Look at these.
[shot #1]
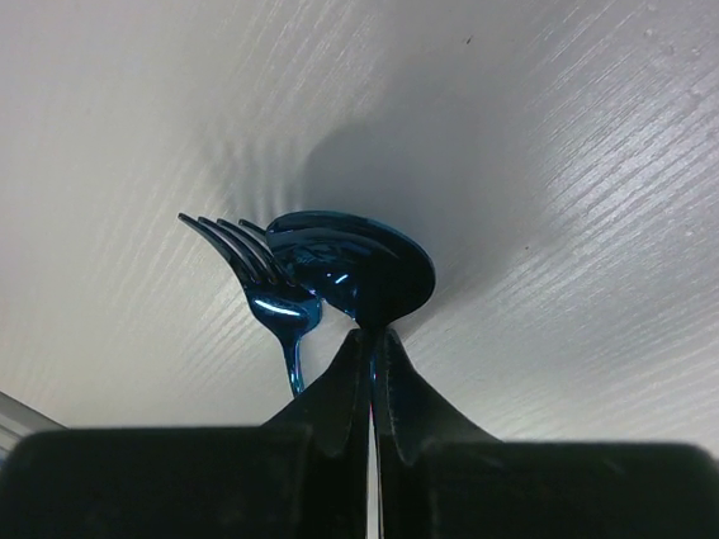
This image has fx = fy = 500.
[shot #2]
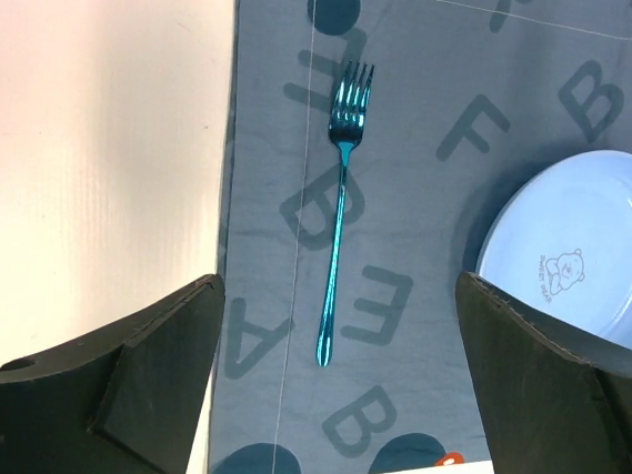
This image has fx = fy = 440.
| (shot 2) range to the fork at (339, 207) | 11.8 inches |
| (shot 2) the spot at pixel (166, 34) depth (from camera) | 10.2 inches |
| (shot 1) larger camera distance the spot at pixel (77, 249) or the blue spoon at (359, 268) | The spot at pixel (77, 249) |
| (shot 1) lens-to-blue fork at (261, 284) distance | 5.5 inches |
